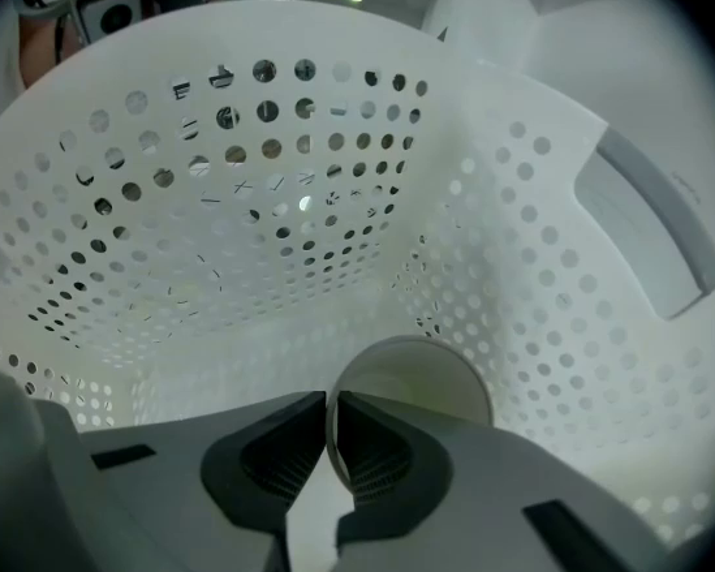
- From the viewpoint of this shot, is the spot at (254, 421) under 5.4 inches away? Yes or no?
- Yes.
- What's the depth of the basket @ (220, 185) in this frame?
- Approximately 0.07 metres.
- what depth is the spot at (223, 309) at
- Approximately 0.13 metres.
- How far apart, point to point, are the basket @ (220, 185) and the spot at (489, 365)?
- Approximately 0.21 metres.
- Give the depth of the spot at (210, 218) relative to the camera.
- Approximately 0.08 metres.
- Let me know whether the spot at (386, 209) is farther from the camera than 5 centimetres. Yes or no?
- Yes.
